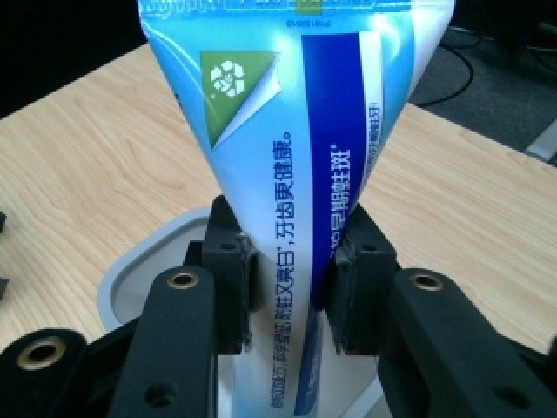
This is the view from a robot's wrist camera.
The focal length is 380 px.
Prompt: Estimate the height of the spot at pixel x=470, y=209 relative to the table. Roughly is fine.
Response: 0 mm

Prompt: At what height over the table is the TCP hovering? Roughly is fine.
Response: 165 mm

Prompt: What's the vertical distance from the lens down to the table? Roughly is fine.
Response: 260 mm

